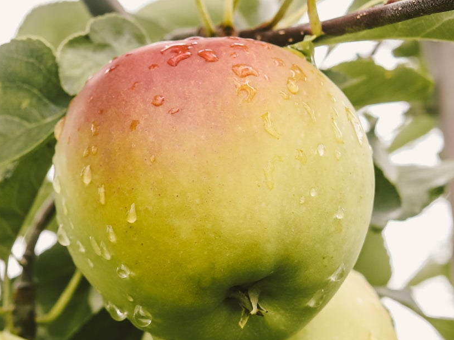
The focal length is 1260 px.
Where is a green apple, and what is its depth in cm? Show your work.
Location: (213, 191)
Opposite edges: (67, 112), (351, 265)
Apparent size = sqrt((351 - 67)^2 + (265 - 112)^2) = 323 px
Physical size: about 8.3 cm
Distance from the camera = focal length * physical size / apparent size = 1260 * 8.3 / 323 = 32.4 cm
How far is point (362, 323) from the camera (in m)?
0.38
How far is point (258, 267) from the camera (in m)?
0.32
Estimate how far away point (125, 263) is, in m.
0.32
